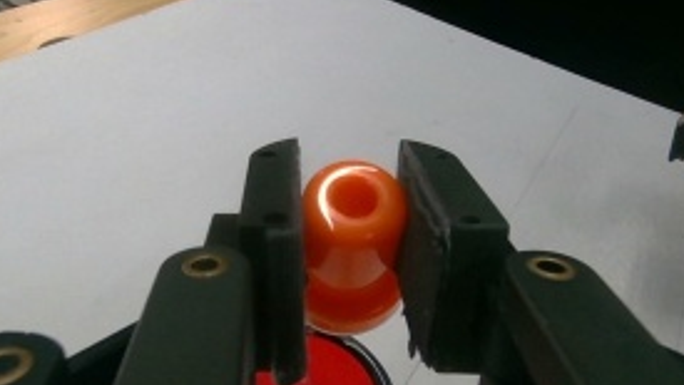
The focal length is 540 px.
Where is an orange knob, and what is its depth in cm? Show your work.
Pixel: (351, 194)
Endpoints: (354, 162), (354, 334)
Size in pixels = 334 - 162 = 172 px
Real size ≈ 3.3 cm
Depth = focal length * real size / size in pixels = 540 * 3.3 / 172 = 10.4 cm
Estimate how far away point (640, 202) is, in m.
0.319
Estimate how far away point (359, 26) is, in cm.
43.4
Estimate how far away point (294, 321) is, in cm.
7.9
